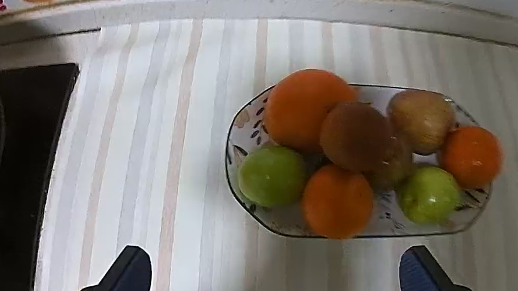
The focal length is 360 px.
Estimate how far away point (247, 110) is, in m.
0.351
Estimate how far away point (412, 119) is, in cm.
31.6
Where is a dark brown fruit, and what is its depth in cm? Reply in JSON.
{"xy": [356, 132], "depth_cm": 25.6}
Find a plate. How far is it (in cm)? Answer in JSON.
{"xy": [246, 132], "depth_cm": 35.1}
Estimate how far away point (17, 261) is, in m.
0.302
